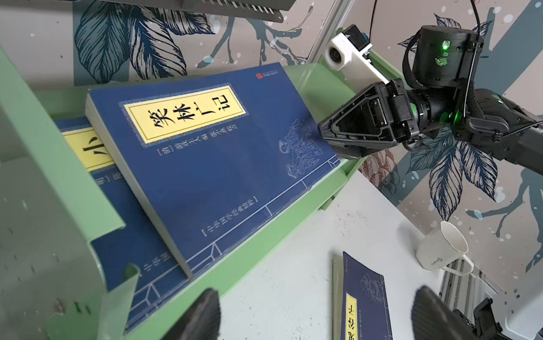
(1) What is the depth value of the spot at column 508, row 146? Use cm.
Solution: About 28.9 centimeters.
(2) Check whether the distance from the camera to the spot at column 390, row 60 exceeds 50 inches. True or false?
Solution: False.
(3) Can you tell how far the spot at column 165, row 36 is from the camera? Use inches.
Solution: About 21.5 inches.
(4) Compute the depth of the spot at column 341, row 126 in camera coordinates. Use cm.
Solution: About 33.2 centimeters.
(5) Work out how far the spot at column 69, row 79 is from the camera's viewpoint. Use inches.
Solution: About 19.5 inches.
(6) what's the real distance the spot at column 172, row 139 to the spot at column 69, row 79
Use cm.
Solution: About 38.7 centimeters.
